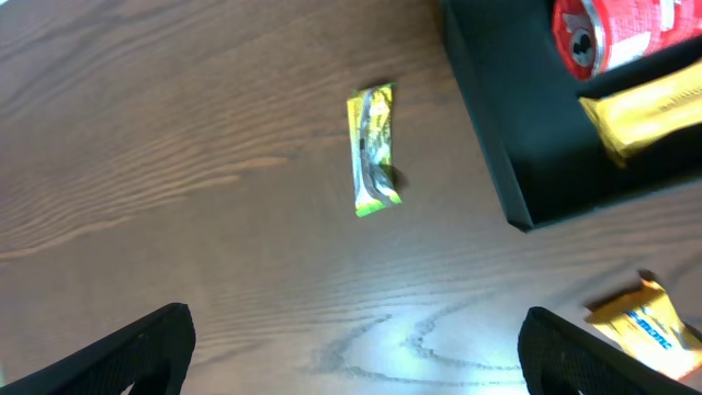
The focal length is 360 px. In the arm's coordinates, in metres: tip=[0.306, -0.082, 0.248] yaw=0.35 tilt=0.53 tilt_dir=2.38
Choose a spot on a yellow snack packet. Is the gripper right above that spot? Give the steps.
Yellow snack packet: pixel (634, 317)
Where the gripper would land: (419, 237)
Error right in the image: about 0.170 m
Error up in the image: about -0.054 m
Image right, in the arm's axes = (cos(yaw), sin(yaw)) = (cos(0.35), sin(0.35)) = (0.939, 0.343)
Image up, in the arm's axes = (-sin(yaw), cos(yaw)) = (-0.343, 0.939)
Move = error right * image right + error up * image up = 0.170 * (0.939, 0.343) + (-0.054) * (-0.343, 0.939) = (0.178, 0.008) m
New position = tip + move = (0.306, -0.082) + (0.178, 0.008) = (0.484, -0.074) m
Distance to move = sqrt(0.178^2 + 0.008^2) = 0.178 m
Lined up (within 0.02 m)? 0.178 >= 0.02, so no
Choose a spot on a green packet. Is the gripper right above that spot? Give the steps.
Green packet: pixel (369, 104)
Where the gripper would land: (419, 237)
Error right in the image: about -0.043 m
Error up in the image: about 0.121 m
Image right, in the arm's axes = (cos(yaw), sin(yaw)) = (cos(0.35), sin(0.35)) = (0.939, 0.343)
Image up, in the arm's axes = (-sin(yaw), cos(yaw)) = (-0.343, 0.939)
Move = error right * image right + error up * image up = -0.043 * (0.939, 0.343) + 0.121 * (-0.343, 0.939) = (-0.082, 0.099) m
New position = tip + move = (0.306, -0.082) + (-0.082, 0.099) = (0.224, 0.017) m
Distance to move = sqrt((-0.082)^2 + 0.099^2) = 0.129 m
Lined up (within 0.02 m)? 0.129 >= 0.02, so no
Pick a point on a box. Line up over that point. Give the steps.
Box: pixel (559, 180)
Where the gripper would land: (419, 237)
Error right in the image: about 0.122 m
Error up in the image: about 0.054 m
Image right, in the arm's axes = (cos(yaw), sin(yaw)) = (cos(0.35), sin(0.35)) = (0.939, 0.343)
Image up, in the arm's axes = (-sin(yaw), cos(yaw)) = (-0.343, 0.939)
Move = error right * image right + error up * image up = 0.122 * (0.939, 0.343) + 0.054 * (-0.343, 0.939) = (0.096, 0.093) m
New position = tip + move = (0.306, -0.082) + (0.096, 0.093) = (0.402, 0.011) m
Distance to move = sqrt(0.096^2 + 0.093^2) = 0.134 m
Already lined up (within 0.02 m)? 0.134 >= 0.02, so no
